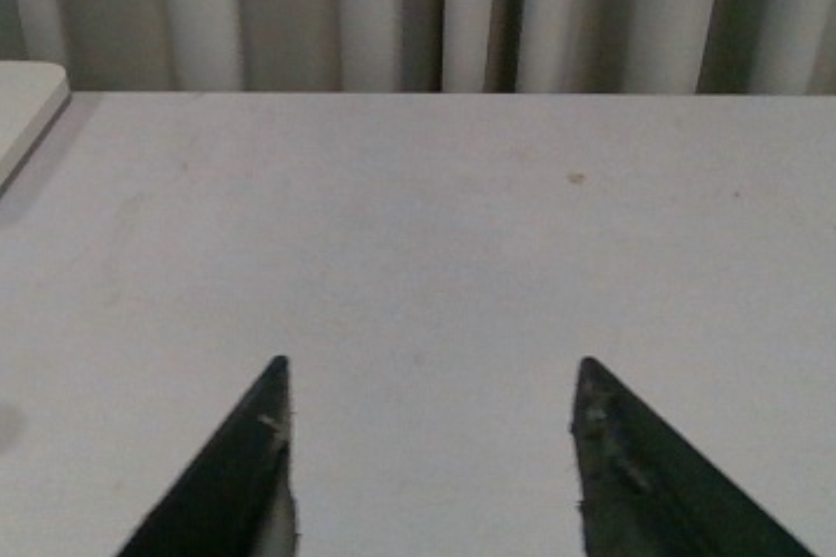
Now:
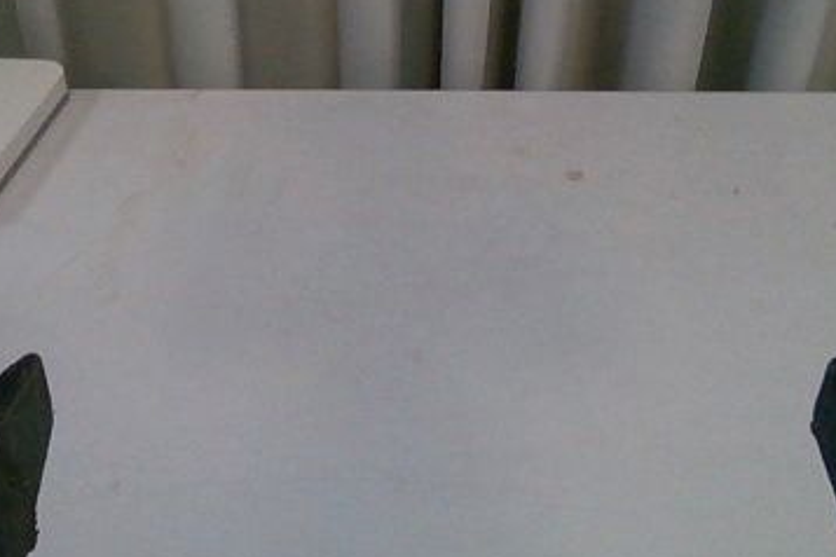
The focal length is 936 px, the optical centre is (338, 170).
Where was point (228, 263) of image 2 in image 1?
[229, 265]
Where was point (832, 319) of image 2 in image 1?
[830, 323]
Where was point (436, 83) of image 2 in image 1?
[438, 84]
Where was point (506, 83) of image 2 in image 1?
[508, 83]
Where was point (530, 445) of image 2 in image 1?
[530, 448]
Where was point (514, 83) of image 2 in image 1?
[515, 83]
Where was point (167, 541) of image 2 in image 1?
hidden
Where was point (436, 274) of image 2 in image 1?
[437, 277]
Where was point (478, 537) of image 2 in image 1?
[478, 539]
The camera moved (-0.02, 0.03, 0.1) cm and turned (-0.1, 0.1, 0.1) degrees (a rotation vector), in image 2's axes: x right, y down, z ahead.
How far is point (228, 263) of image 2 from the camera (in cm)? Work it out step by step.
In image 1: (229, 265)
Lens distortion: small
With the camera's turn undone = (229, 265) rotated by (0.1, -0.1, -0.1) degrees = (228, 264)
Disparity in y = 264 - 263 = 1 px, too small to triangulate
Depth ≈ 39.9 cm
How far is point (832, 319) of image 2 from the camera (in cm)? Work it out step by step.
In image 1: (830, 323)
Lens distortion: small
With the camera's turn undone = (830, 323) rotated by (0.1, -0.1, -0.1) degrees = (828, 320)
Disparity in x = 828 - 832 = -4 px, too small to triangulate
Depth ≈ 36.3 cm
